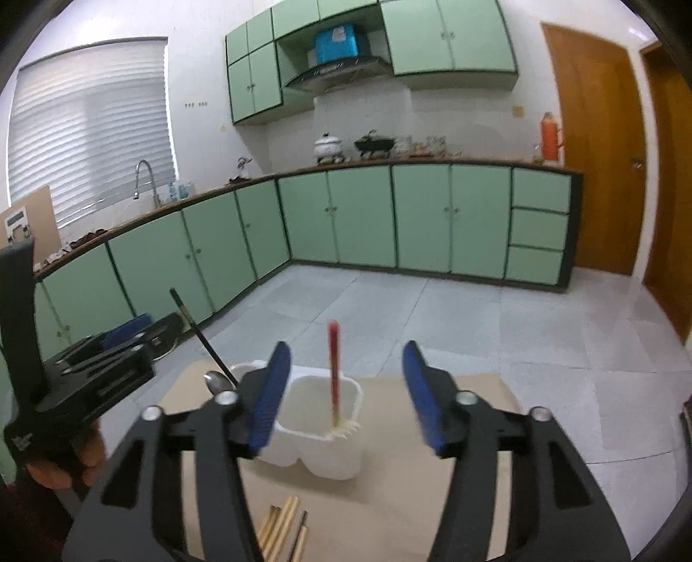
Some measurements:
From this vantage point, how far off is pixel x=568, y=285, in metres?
around 1.245 m
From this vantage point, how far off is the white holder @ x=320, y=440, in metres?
around 0.192 m
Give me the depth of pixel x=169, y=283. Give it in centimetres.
around 125.4 cm
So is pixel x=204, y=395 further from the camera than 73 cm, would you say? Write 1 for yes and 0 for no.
0
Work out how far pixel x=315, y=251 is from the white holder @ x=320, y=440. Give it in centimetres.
around 194.9 cm
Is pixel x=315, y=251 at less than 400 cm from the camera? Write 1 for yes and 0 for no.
1
